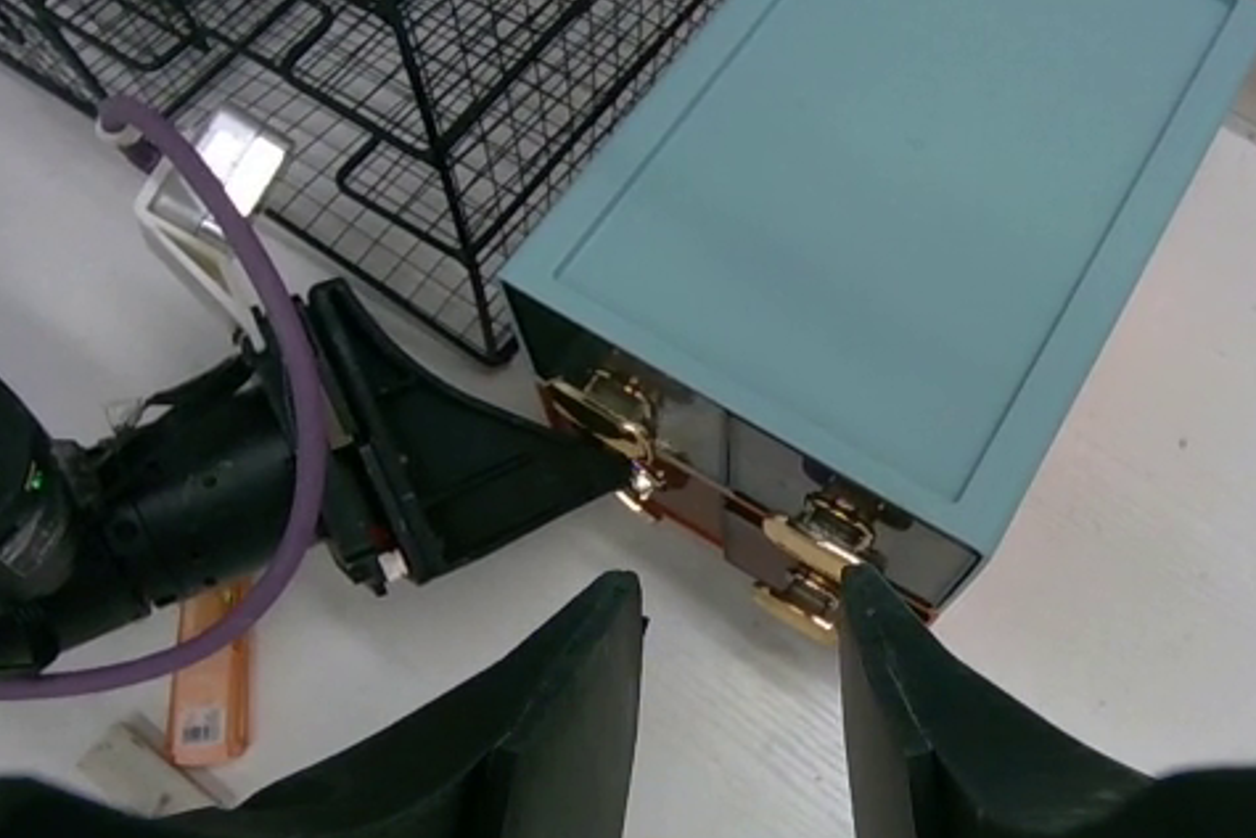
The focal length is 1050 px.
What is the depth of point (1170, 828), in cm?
3.3
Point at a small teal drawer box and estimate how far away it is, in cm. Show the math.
Pixel: (828, 289)
Edges: (638, 106), (1098, 350)
Size in the image = sqrt((1098 - 638)**2 + (350 - 106)**2) = 521 px
Physical size ~ 16.0 cm
Distance from the camera = focal length * physical size / size in the image = 1050 * 16.0 / 521 = 32.2 cm
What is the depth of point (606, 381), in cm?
32.6
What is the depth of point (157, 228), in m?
0.304
